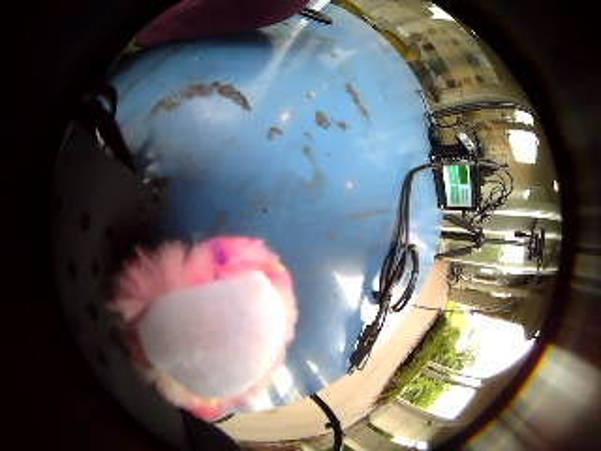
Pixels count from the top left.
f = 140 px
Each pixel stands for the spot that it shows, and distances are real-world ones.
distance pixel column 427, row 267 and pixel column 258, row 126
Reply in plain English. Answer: Around 35.5 cm.
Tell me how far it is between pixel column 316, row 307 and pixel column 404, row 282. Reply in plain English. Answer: It's about 15.1 cm.
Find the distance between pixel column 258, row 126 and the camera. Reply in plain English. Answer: Looks like 6.3 cm.
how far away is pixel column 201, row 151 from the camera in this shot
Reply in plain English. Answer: Somewhere near 5.1 cm.
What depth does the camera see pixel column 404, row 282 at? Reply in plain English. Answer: Roughly 15.9 cm.
